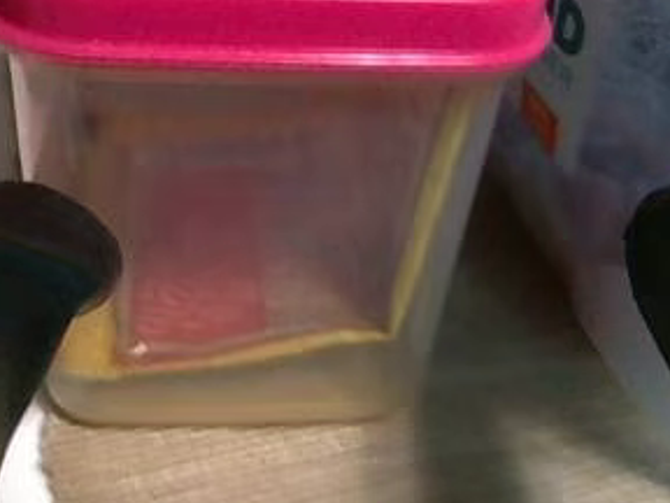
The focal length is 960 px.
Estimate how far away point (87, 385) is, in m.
0.13
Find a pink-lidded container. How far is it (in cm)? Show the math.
Position in the image: (261, 10)
Opposite edges: (15, 102), (496, 102)
Size in pixels = 496 - 15 = 481 px
Real size ≈ 5.5 cm
Distance = focal length × real size / size in pixels = 960 × 5.5 / 481 = 11.0 cm
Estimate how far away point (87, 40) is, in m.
0.10
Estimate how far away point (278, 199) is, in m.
0.12
